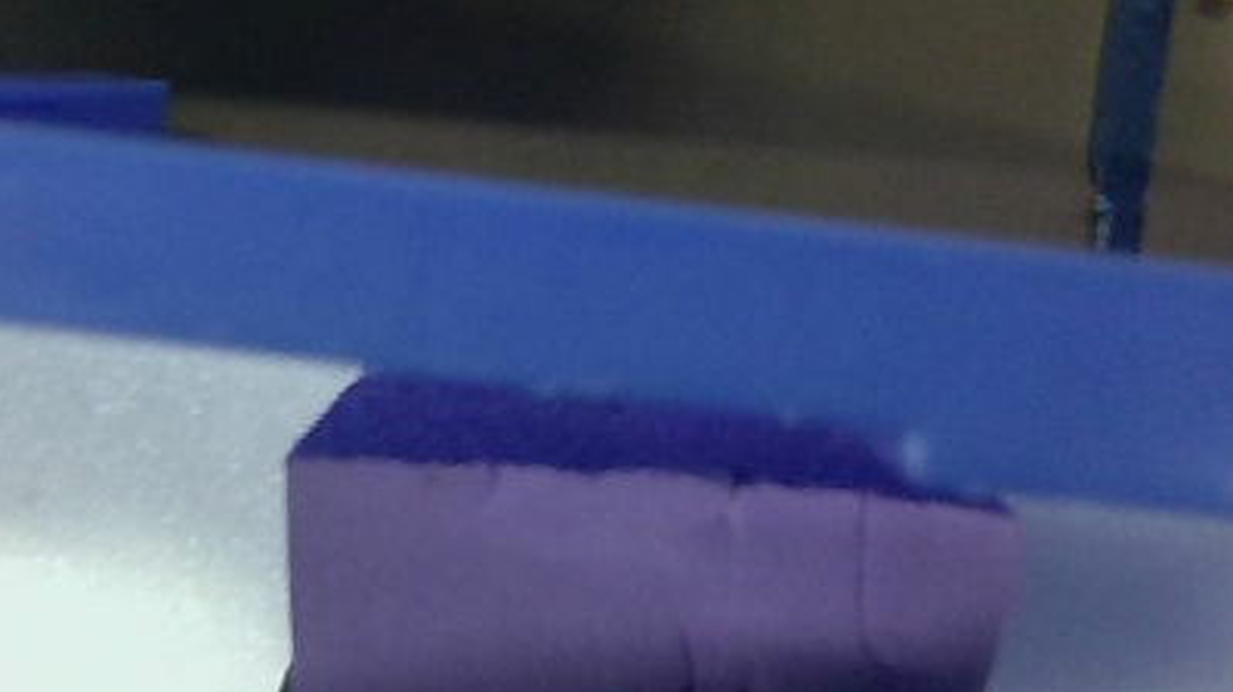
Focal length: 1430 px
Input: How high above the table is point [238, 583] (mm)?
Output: 33 millimeters
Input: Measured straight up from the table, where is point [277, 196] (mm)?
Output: 137 millimeters
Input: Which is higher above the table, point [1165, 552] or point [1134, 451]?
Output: point [1134, 451]
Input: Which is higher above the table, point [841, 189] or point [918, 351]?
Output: point [918, 351]
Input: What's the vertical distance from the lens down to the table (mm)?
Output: 217 millimeters
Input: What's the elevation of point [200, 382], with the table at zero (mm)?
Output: 33 millimeters
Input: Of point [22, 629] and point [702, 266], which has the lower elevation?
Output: point [22, 629]
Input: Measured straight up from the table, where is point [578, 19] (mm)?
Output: 0 millimeters
